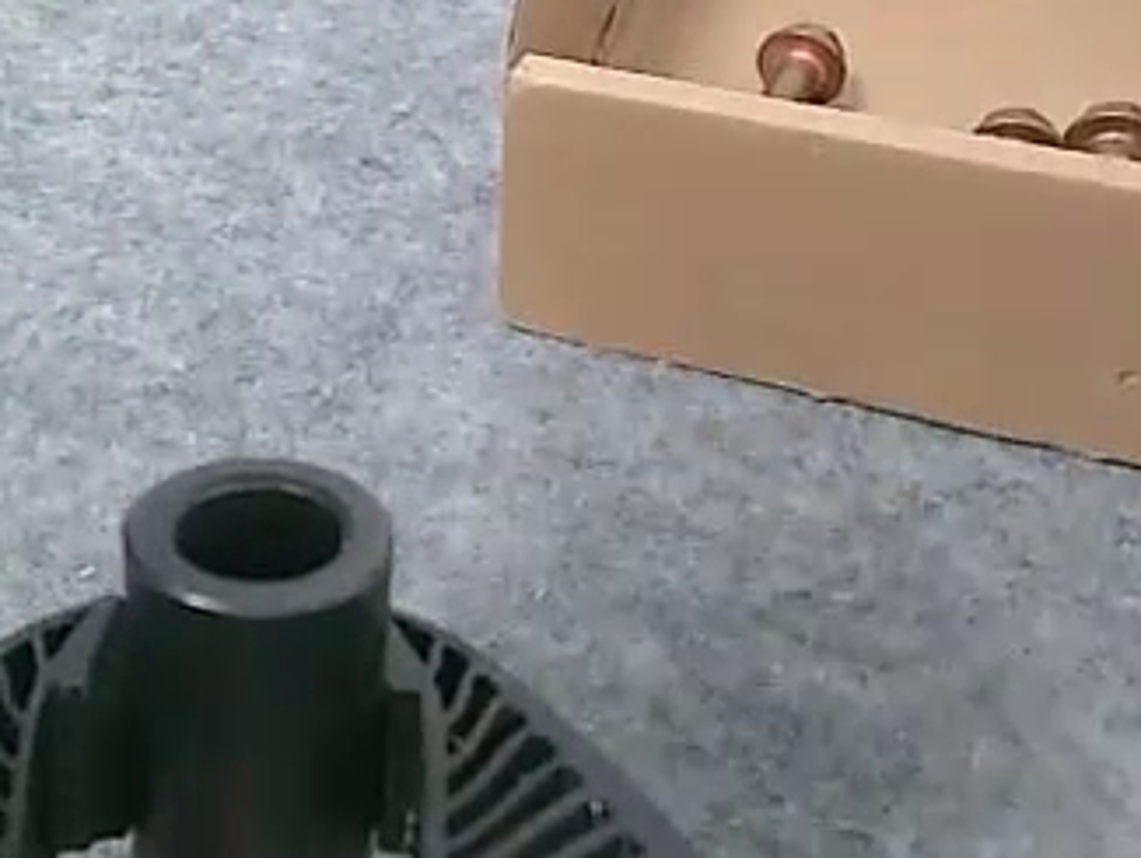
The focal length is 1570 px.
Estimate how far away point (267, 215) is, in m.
0.36
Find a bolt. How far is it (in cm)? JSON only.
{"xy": [803, 61], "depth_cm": 36.2}
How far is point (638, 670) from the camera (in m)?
0.28
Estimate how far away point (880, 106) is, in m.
0.37
